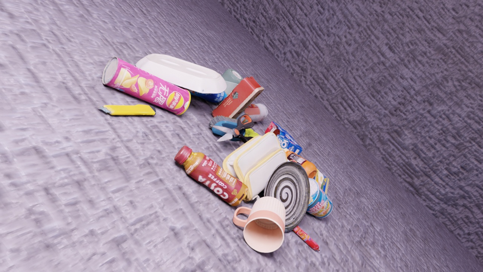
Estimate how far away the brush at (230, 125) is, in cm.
103.3
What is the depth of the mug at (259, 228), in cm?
76.0
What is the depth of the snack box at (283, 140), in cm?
124.8
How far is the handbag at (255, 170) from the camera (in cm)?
86.9
